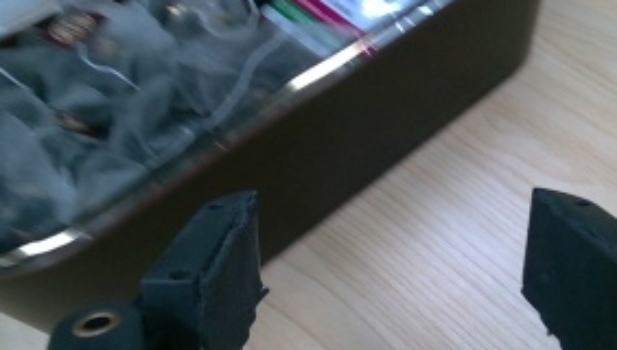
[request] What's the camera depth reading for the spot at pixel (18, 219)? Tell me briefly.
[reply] It's roughly 13.9 cm from the lens.
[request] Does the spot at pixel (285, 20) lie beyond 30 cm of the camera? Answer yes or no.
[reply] no
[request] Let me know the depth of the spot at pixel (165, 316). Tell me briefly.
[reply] Roughly 6.8 cm.
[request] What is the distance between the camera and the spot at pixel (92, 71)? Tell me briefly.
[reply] 16.7 cm or so.
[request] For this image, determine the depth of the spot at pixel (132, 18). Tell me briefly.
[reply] 18.4 cm or so.
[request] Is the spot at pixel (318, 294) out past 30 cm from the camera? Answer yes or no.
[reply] no
